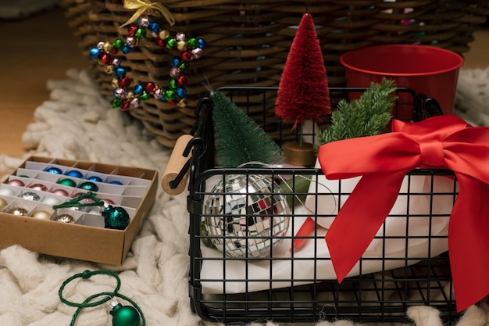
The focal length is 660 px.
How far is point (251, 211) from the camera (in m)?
0.660
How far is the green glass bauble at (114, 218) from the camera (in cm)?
75.6
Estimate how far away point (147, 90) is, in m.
0.887
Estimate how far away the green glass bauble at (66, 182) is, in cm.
85.1
